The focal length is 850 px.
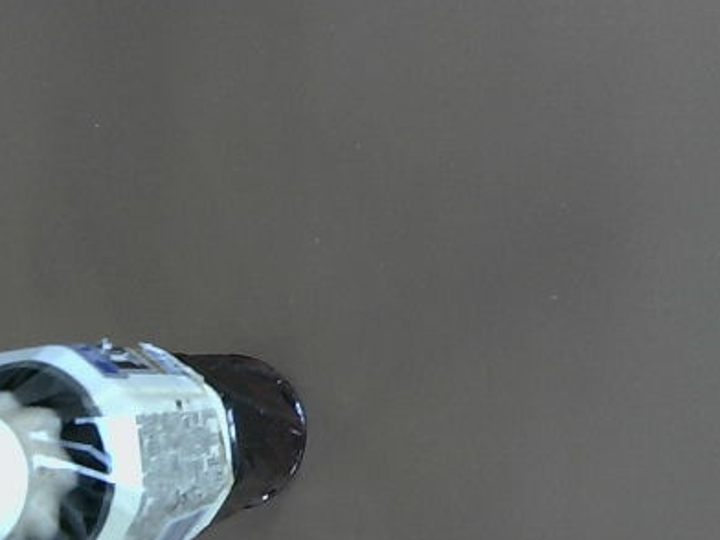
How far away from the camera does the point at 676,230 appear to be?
0.348m

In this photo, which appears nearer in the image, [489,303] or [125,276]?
[489,303]

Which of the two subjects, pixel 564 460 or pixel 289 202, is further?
pixel 289 202

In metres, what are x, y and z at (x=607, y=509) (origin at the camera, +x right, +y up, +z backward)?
(0.096, -0.094, -0.340)

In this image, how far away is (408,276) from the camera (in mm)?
365

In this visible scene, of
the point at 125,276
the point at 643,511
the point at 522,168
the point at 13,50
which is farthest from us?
the point at 13,50

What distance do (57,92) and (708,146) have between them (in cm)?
29.5

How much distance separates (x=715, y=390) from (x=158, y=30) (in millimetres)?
291

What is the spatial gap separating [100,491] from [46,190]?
0.242 meters

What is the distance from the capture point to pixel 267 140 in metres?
0.384

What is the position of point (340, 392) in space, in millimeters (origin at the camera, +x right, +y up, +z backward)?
(-8, -52, -364)

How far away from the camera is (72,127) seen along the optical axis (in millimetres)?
403

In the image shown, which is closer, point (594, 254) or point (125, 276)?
point (594, 254)

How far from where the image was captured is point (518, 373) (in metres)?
0.352

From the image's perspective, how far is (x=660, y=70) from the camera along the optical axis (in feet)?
1.171

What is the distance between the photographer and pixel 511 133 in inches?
14.36

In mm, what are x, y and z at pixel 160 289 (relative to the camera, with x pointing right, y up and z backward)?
(-91, -9, -385)

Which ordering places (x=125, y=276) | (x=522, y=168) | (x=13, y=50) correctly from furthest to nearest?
(x=13, y=50), (x=125, y=276), (x=522, y=168)

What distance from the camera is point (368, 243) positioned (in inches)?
14.57

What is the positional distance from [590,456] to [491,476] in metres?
0.040

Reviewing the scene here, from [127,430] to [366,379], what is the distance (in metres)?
0.169

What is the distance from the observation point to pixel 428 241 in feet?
1.199
